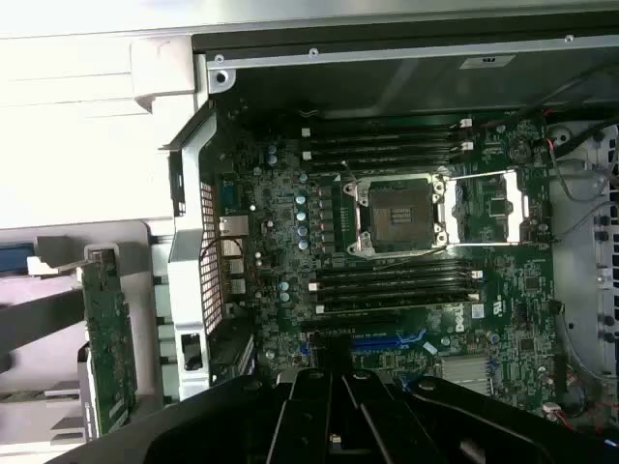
1. What's the distance from my viewpoint to the surface at (166,29) in m? Reply in plain English.
About 0.359 m.
2. I'd like the distance from the camera to the surface at (593,290). (in m) Reply in plain English.
I'd estimate 0.374 m.
3. So how far is the surface at (31,352) from the surface at (304,219) in m? Reply in plain English.
That's roughly 0.295 m.
4. From the camera's point of view, is the surface at (241,185) or the surface at (389,94) farther away? Reply in plain English.
That would be the surface at (241,185).
